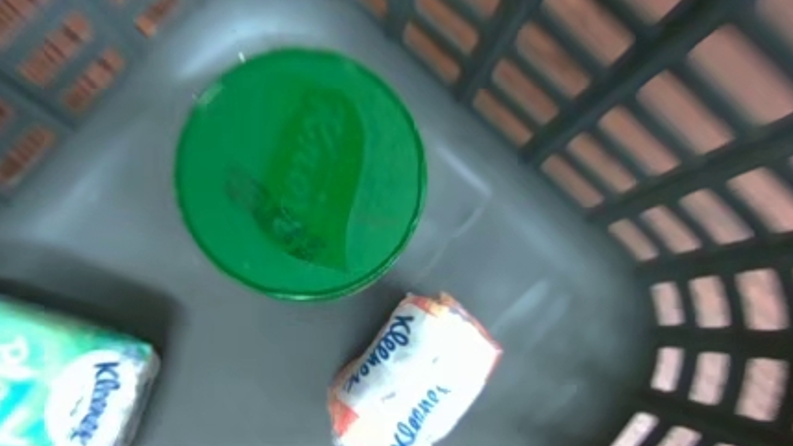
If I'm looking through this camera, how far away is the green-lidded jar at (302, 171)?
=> 15.6 centimeters
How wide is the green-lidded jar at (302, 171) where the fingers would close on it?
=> 6.4 centimeters
